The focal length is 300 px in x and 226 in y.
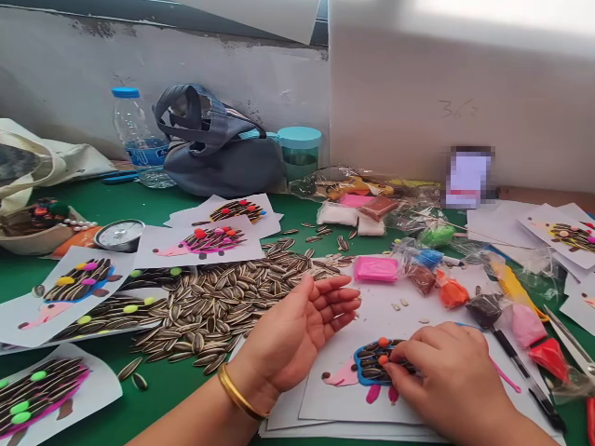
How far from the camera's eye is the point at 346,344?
384mm

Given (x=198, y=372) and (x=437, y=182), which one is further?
(x=437, y=182)

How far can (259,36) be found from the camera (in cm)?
42.5

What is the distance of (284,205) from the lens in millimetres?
567

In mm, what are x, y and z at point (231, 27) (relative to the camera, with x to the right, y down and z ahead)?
(-95, -372, 427)

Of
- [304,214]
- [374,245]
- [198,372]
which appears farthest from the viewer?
[304,214]

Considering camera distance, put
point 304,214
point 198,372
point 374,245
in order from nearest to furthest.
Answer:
point 198,372 < point 374,245 < point 304,214

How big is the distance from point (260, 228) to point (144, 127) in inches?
11.92

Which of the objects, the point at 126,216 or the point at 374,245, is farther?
the point at 126,216

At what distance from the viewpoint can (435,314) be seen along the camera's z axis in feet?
1.280

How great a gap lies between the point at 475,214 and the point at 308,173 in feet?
1.105

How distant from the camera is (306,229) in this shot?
0.536m

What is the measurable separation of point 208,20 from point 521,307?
0.677 meters

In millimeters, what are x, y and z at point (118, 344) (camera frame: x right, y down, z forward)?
(-183, 172, 428)

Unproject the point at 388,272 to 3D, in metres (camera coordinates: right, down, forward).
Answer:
(0.133, 0.097, 0.429)

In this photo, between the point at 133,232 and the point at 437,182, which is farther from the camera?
the point at 437,182

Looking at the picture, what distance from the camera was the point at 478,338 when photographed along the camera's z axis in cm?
30.2

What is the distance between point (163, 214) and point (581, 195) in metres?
0.831

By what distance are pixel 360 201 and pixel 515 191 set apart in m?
0.348

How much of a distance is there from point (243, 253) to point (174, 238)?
0.326 ft

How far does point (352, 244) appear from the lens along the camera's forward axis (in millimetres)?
509

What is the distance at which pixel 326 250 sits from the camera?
1.642 ft

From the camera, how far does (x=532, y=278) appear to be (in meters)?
0.400
